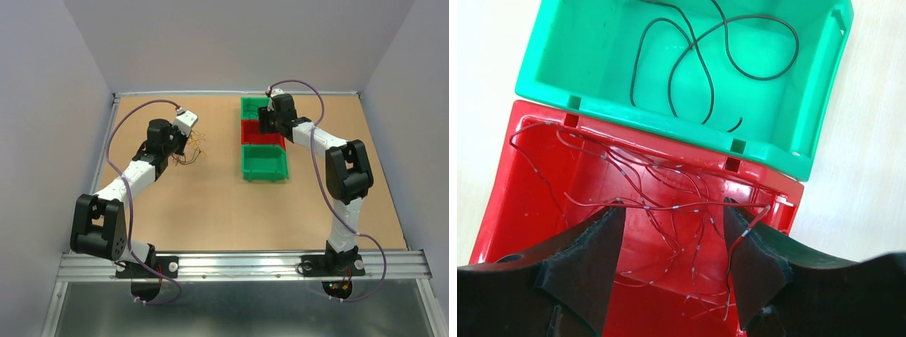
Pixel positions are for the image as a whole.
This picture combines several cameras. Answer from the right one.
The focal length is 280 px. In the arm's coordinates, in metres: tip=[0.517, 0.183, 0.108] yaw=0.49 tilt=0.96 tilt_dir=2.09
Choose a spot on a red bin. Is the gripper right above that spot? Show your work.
Red bin: at (501, 204)
Spot straight below the gripper: (680, 202)
Offset right in the image ≈ -0.094 m
Offset up in the image ≈ 0.002 m
Image right, in the arm's axes = (cos(yaw), sin(yaw)) = (cos(0.49), sin(0.49)) = (0.882, 0.471)
Image up, in the arm's axes = (-sin(yaw), cos(yaw)) = (-0.471, 0.882)
Move = offset right × image right + offset up × image up = -0.094 × (0.882, 0.471) + 0.002 × (-0.471, 0.882) = (-0.084, -0.043) m
Goal = tip + move = (0.517, 0.183) + (-0.084, -0.043) = (0.433, 0.140) m
Distance to move = √((-0.084)² + (-0.043)²) = 0.094 m
Lined up (within 0.02 m)? 0.094 ≥ 0.02, so no
